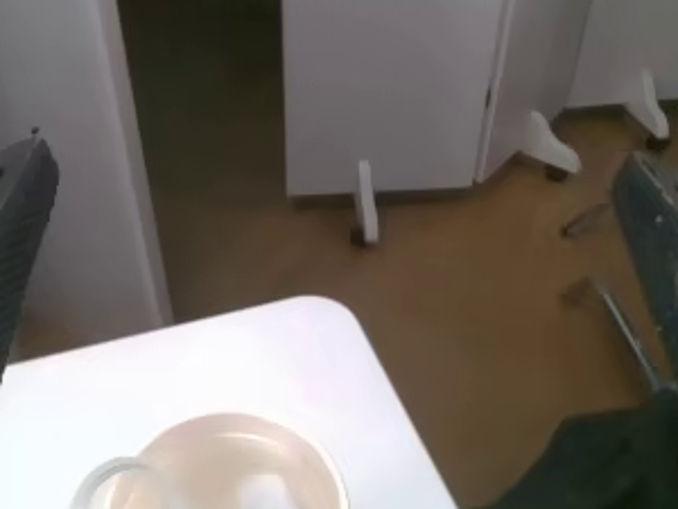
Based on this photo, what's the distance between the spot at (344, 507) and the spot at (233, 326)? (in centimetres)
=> 18 cm
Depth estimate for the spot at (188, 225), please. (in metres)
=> 1.52 m
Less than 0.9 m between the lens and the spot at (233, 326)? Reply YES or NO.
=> YES
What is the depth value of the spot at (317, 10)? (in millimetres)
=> 1259 mm
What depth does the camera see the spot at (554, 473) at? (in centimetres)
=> 97 cm
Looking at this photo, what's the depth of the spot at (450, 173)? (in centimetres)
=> 154 cm
